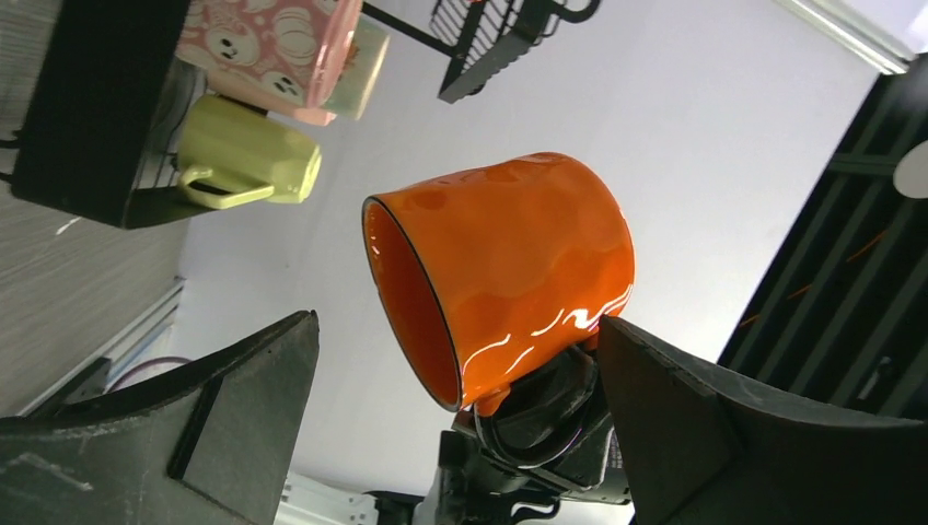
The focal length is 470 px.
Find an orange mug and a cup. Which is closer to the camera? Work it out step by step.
Orange mug: at (500, 256), depth ≈ 15.9 cm
Cup: at (250, 159), depth ≈ 42.7 cm
Comparison: 15.9 < 42.7
Closer: orange mug
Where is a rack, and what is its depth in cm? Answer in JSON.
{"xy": [462, 24], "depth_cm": 53.0}
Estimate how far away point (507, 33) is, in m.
0.29
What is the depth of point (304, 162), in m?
0.44
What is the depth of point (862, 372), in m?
1.70
